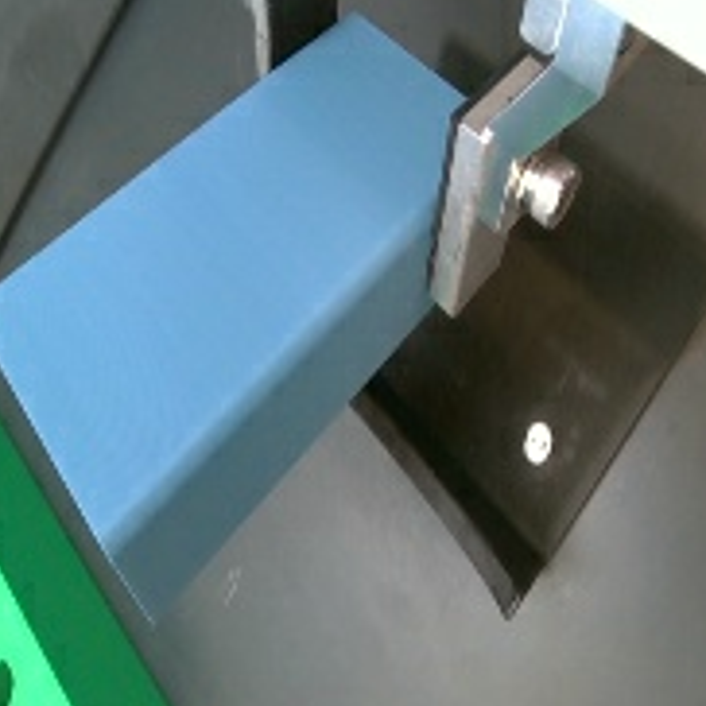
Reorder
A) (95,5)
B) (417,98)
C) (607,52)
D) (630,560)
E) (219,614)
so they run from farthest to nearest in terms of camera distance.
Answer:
(95,5) → (219,614) → (630,560) → (417,98) → (607,52)

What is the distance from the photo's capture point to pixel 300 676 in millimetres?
275

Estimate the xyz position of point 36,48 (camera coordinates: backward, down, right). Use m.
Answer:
(-0.347, -0.136, -0.188)

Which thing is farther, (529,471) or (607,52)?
(529,471)

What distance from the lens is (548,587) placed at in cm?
23.9

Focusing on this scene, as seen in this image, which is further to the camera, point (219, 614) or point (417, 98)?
point (219, 614)

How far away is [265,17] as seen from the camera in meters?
0.150

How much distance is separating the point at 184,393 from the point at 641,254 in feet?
0.596

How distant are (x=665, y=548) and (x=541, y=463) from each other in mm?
48

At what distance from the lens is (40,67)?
0.351 meters

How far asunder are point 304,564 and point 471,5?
0.677ft

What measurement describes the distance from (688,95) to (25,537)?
343 millimetres

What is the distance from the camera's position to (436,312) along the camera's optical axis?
0.259 metres

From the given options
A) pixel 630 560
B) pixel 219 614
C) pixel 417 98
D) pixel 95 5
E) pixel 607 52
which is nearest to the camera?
pixel 607 52

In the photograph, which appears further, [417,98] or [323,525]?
[323,525]

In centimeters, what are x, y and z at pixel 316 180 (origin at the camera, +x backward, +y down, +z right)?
(-13.8, -3.0, -0.8)

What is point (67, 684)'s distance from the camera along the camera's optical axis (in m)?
0.269

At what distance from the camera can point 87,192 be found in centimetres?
35.7

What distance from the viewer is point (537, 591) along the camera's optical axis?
9.46 inches

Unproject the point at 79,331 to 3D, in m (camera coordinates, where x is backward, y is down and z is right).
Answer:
(-0.116, -0.003, -0.053)

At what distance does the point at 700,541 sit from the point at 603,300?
0.236 ft

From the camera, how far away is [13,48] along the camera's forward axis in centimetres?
34.3

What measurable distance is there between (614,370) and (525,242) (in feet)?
0.166
